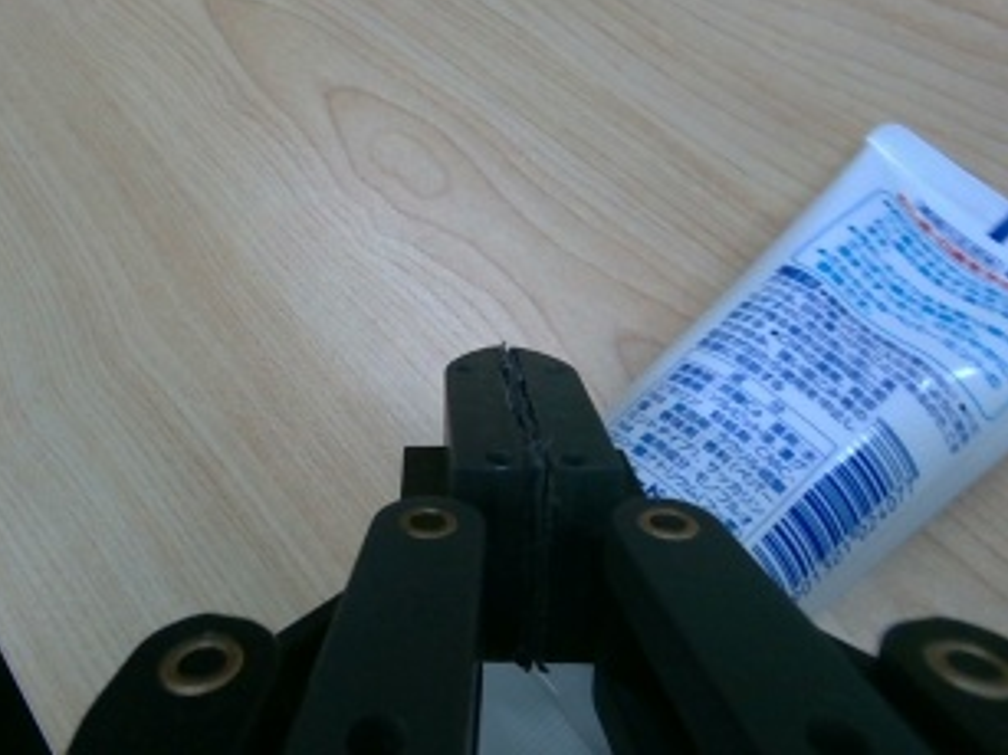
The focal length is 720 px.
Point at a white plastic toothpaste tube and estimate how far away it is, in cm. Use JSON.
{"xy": [924, 320], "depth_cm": 12.8}
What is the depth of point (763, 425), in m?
0.122
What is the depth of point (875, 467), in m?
0.117
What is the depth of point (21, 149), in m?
0.191
